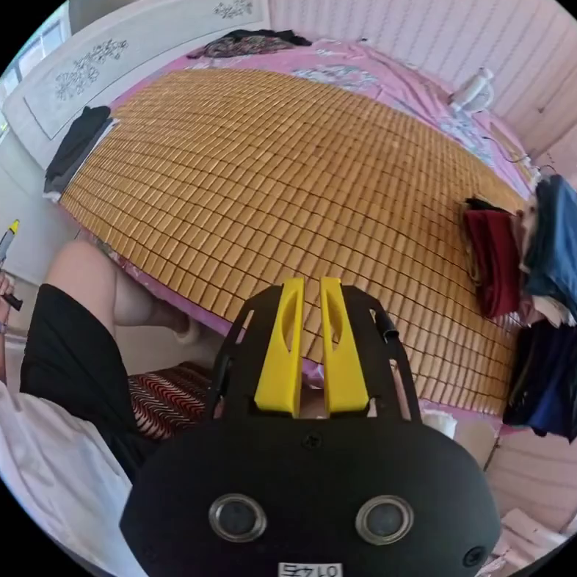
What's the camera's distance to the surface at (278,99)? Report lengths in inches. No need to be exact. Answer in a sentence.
The surface at (278,99) has a depth from the camera of 21 in.

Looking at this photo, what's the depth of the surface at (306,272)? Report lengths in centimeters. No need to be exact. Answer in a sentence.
In this image, the depth of the surface at (306,272) is roughly 38 cm.

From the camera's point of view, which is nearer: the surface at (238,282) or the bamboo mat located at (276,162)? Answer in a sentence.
Depth-wise, of the surface at (238,282) and the bamboo mat located at (276,162), the nearer is the surface at (238,282).

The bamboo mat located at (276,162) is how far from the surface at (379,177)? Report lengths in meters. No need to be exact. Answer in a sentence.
The distance of the surface at (379,177) from the bamboo mat located at (276,162) is about 0.27 m.

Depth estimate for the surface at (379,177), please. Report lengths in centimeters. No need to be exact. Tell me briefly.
The surface at (379,177) sits 45 cm from the camera.

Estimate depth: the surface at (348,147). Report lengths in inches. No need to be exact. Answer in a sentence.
The distance between the lens and the surface at (348,147) is 19 in.

